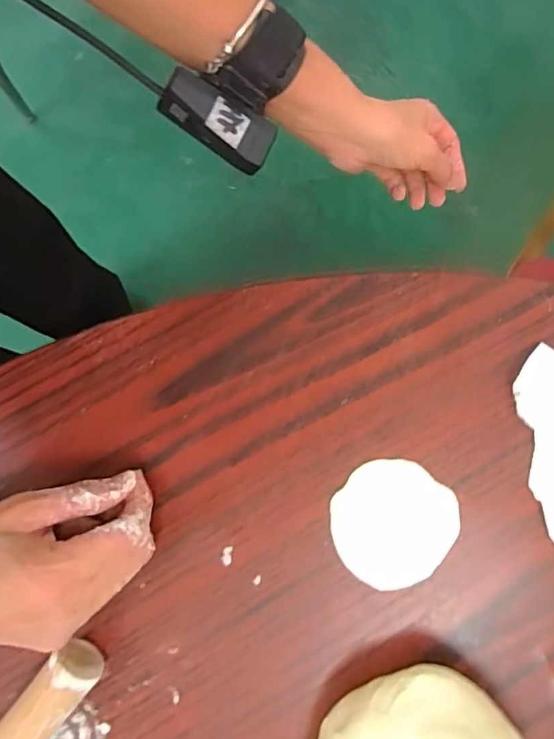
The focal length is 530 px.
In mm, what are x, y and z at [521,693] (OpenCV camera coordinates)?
(145, 187, 307)

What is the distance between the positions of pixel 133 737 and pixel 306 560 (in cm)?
13.8

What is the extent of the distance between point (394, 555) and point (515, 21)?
1.371 meters

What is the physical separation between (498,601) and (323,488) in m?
0.124

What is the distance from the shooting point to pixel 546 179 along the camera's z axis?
1.096 meters

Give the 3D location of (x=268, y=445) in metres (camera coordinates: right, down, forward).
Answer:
(-0.001, 0.045, 0.345)

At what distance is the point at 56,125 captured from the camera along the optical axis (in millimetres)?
1243

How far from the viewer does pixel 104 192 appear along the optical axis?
1231 millimetres

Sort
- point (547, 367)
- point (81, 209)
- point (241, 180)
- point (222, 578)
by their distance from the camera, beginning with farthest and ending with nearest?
1. point (81, 209)
2. point (241, 180)
3. point (222, 578)
4. point (547, 367)

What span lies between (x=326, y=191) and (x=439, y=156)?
0.782 m

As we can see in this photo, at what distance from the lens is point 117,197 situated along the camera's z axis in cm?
123.5

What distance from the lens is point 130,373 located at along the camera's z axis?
0.365 meters

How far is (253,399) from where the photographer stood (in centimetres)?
35.0

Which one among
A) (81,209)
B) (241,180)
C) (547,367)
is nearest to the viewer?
(547,367)

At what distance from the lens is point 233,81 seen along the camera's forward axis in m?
0.326

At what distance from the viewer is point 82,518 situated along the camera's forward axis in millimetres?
333

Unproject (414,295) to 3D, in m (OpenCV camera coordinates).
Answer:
(0.093, -0.050, 0.336)

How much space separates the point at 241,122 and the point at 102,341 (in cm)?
16.8

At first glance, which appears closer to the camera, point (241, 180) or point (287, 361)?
point (287, 361)

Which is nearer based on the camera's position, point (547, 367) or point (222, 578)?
point (547, 367)

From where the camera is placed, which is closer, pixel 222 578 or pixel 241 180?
pixel 222 578

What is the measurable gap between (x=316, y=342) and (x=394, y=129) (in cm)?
16.2

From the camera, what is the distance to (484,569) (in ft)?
1.038
